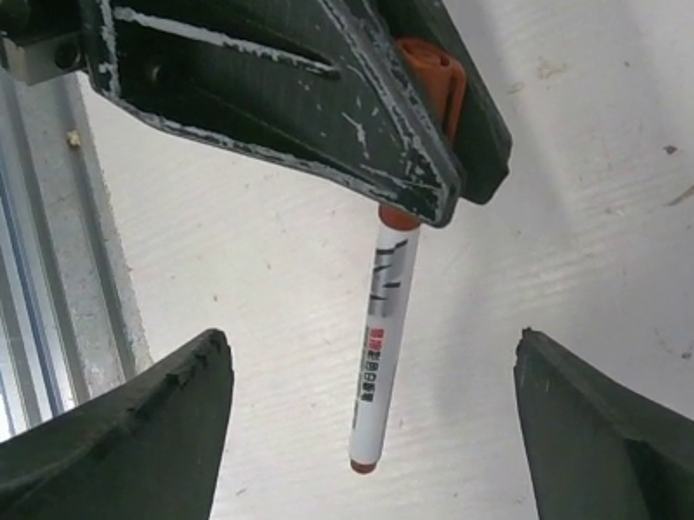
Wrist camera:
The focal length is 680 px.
Let me know the depth of the thin white pen barrel at (396,252). (Unit: cm) Number only. -> 16.1
How far to the side of the end effector does the thin white pen barrel at (396,252) lie (cm)? Number only. Use signs: + is left. -> -0.5
